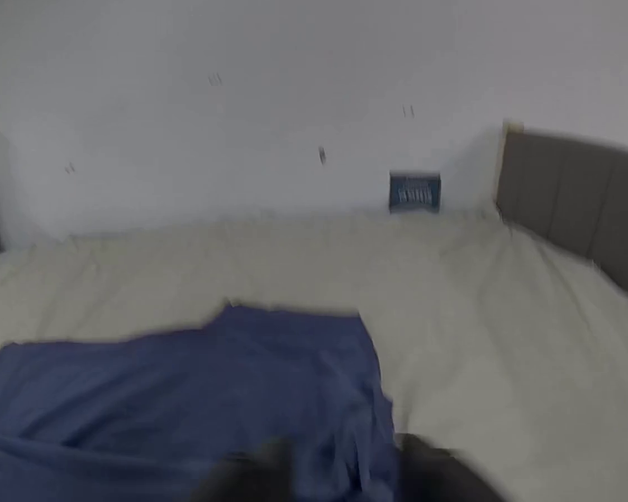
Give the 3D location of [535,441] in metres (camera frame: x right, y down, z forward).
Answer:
(0.214, 0.180, 0.217)

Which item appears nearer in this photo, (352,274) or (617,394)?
(617,394)

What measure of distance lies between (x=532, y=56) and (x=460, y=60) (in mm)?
299

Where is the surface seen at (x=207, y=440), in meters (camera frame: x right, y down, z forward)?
(-0.111, 0.181, 0.265)

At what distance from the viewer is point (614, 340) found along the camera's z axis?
29.8 cm

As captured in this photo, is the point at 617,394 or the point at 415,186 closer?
the point at 617,394

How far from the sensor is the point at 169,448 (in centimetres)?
25.5

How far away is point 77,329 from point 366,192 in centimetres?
89.9

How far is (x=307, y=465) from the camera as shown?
0.231m

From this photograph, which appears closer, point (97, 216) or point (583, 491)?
point (583, 491)

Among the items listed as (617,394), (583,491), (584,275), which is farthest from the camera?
(584,275)

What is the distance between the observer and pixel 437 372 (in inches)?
12.78

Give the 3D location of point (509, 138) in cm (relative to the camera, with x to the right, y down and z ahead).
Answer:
(60.0, -38.1, 84.5)

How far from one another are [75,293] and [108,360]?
301 millimetres

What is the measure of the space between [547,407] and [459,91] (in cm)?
99.1

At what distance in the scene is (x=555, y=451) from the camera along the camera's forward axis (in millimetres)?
199

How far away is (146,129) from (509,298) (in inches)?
45.18

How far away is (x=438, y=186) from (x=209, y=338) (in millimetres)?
910

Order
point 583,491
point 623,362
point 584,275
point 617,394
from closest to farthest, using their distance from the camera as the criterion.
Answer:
point 583,491, point 617,394, point 623,362, point 584,275

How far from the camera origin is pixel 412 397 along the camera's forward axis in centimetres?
29.6

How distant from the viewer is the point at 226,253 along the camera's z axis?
2.288ft

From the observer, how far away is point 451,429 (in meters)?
0.252

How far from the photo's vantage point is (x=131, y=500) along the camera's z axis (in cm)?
19.7
